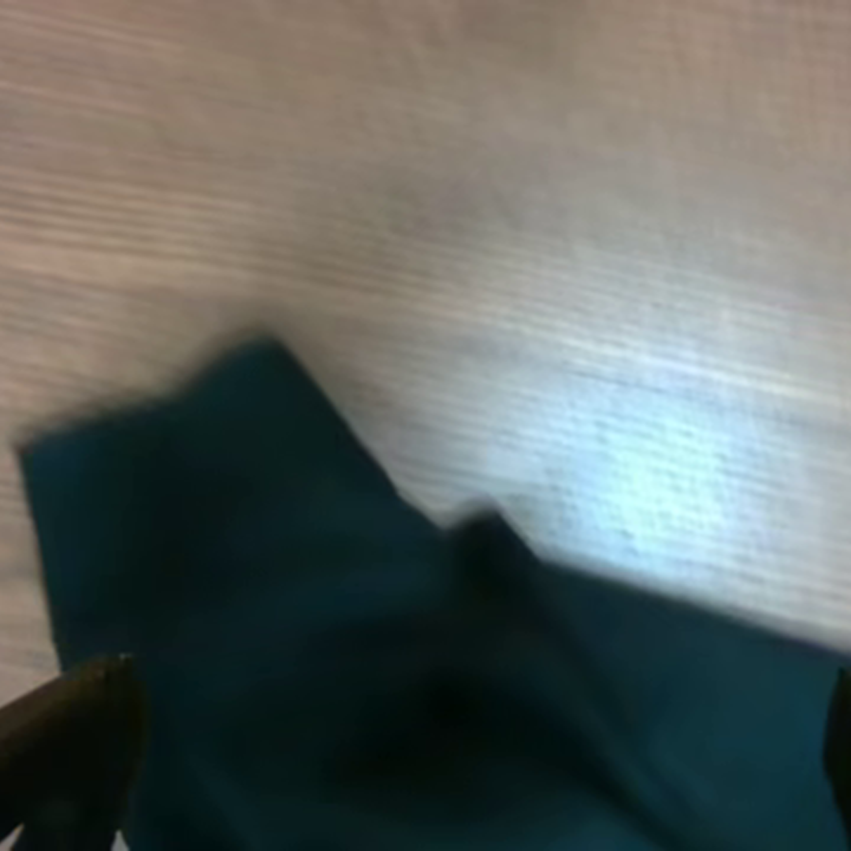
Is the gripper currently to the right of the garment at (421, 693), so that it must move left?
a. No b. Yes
b
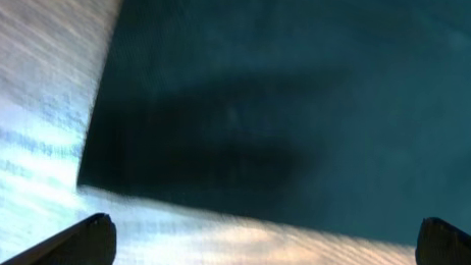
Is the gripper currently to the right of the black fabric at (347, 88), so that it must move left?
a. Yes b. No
b
